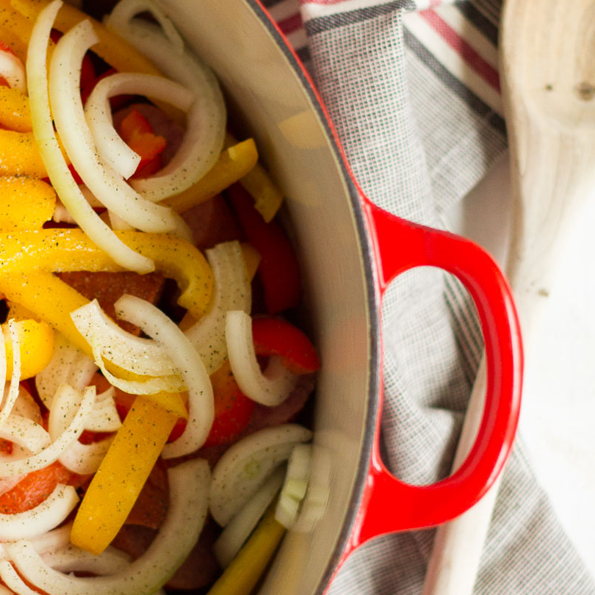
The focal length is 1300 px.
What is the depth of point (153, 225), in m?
0.33
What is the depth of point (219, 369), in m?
0.34
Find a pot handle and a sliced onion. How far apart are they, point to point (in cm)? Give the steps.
Pot handle: pixel (500, 378), depth ~ 29.9 cm
Sliced onion: pixel (57, 158), depth ~ 32.1 cm
Offset in the image plane ~ 11.7 cm
Depth offset = 32.1 - 29.9 = 2.2 cm
Total distance = sqrt(offset in the image plane**2 + depth offset**2) = sqrt(11.7**2 + 2.2**2) = 11.9 cm
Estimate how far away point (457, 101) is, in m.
0.37
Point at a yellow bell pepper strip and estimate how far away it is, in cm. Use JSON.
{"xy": [48, 259], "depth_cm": 32.3}
